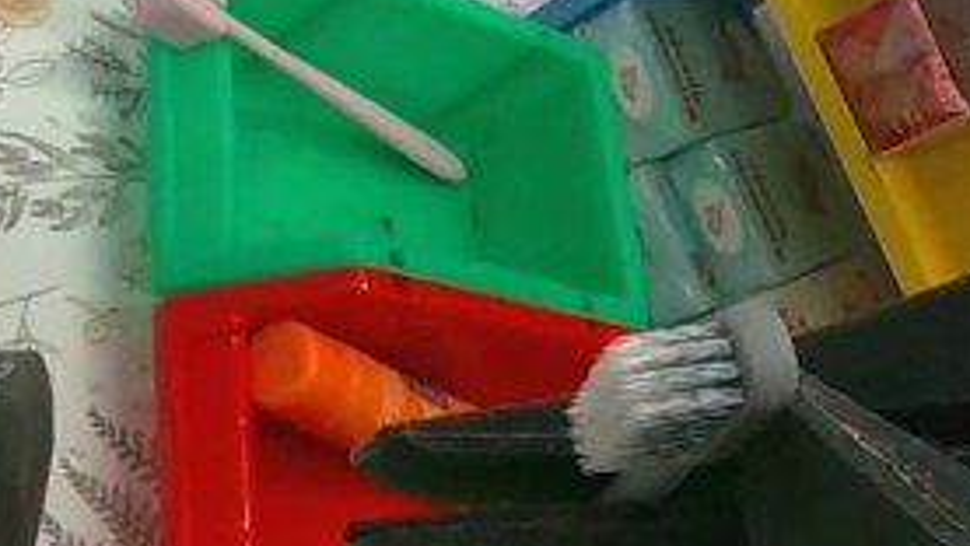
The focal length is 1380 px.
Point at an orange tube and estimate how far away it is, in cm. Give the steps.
Position in the image: (316, 383)
Edge pixels: (326, 440), (366, 358)
Span in the image = √((366 - 326)² + (440 - 358)²) = 91 px
Actual span ≈ 2.8 cm
Distance = focal length · actual span / span in the image = 1380 · 2.8 / 91 = 42.5 cm
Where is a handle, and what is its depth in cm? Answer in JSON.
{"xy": [397, 131], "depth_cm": 54.0}
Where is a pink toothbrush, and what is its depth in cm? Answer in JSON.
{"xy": [176, 1], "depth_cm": 43.8}
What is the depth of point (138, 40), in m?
0.500
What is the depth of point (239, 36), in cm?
46.4
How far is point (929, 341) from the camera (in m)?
0.152
